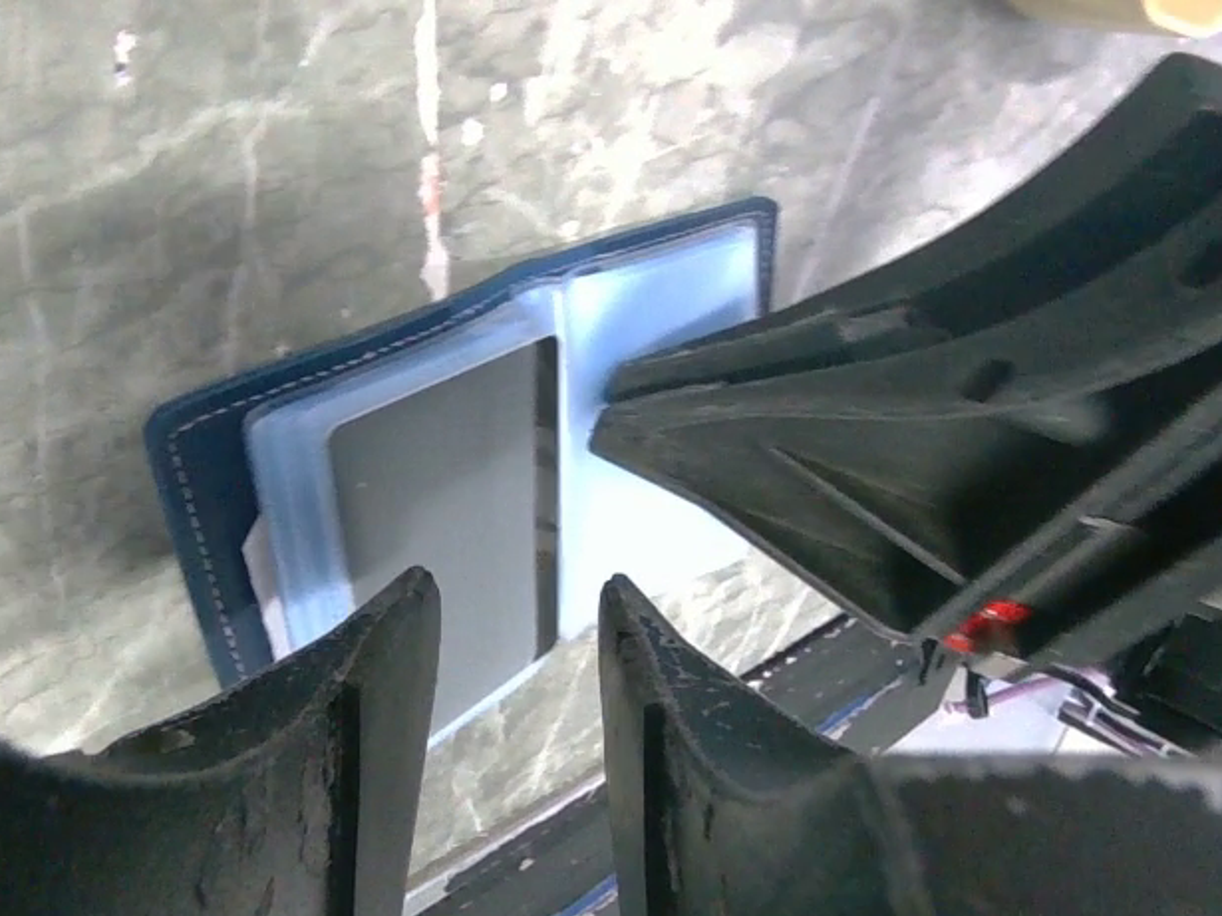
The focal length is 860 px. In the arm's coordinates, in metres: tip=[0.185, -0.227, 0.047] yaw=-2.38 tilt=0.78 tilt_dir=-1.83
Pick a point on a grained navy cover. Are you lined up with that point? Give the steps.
Grained navy cover: pixel (193, 428)
Going straight down, the gripper lands at: (405, 499)
Error right in the picture ≈ -0.037 m
Error up in the picture ≈ 0.025 m
Picture right, in the arm's axes = (cos(yaw), sin(yaw)) = (cos(-2.38), sin(-2.38)) = (-0.724, -0.690)
Picture up, in the arm's axes = (-sin(yaw), cos(yaw)) = (0.690, -0.724)
Move = error right × picture right + error up × picture up = -0.037 × (-0.724, -0.690) + 0.025 × (0.690, -0.724) = (0.044, 0.007) m
New position = tip + move = (0.185, -0.227) + (0.044, 0.007) = (0.229, -0.220) m
Distance to move = √(0.044² + 0.007²) = 0.045 m
Lined up (within 0.02 m)? 0.045 ≥ 0.02, so no
